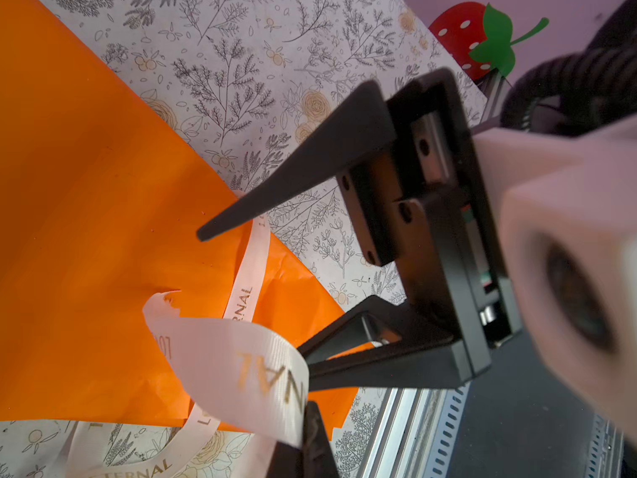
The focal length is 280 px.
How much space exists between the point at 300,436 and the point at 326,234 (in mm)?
269

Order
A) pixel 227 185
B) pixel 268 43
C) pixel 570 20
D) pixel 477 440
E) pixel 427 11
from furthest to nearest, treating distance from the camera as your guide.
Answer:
1. pixel 427 11
2. pixel 570 20
3. pixel 477 440
4. pixel 268 43
5. pixel 227 185

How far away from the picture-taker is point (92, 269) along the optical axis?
0.672 feet

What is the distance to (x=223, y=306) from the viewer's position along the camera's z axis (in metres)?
0.251

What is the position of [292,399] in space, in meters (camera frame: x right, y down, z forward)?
(-0.008, 0.044, 0.079)

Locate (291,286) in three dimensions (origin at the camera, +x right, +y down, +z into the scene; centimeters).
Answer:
(-2.8, 4.6, 27.9)

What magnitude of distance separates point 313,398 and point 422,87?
0.239 m

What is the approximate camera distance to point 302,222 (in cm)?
32.4

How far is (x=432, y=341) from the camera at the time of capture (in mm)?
111

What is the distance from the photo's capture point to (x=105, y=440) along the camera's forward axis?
217 millimetres

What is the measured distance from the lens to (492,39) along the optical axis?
50.1 cm

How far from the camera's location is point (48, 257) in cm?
19.2

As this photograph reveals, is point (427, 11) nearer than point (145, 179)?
No

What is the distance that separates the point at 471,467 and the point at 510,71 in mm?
597

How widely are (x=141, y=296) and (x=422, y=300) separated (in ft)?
0.694

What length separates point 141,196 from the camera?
0.230 metres

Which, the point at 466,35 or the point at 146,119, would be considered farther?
the point at 466,35

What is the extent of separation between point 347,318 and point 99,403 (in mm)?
194

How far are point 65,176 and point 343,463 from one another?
0.371 metres

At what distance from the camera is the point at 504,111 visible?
0.104 m

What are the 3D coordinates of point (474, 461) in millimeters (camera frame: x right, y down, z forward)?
(215, 287, 385)

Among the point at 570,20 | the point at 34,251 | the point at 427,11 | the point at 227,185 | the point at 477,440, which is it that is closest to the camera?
the point at 34,251

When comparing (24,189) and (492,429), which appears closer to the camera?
(24,189)
